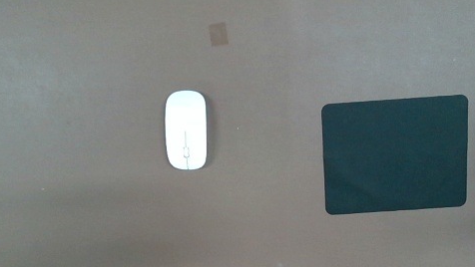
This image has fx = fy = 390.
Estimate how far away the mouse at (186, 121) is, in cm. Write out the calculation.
Actual size: about 11.1 cm
Opposite edges: (186, 91), (186, 169)
Size in the image = 169 - 91 = 78 px
Distance = focal length * actual size / size in the image = 390 * 11.1 / 78 = 55.5 cm
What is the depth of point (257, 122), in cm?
55.2
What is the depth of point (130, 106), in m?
0.553
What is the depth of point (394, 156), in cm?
55.6
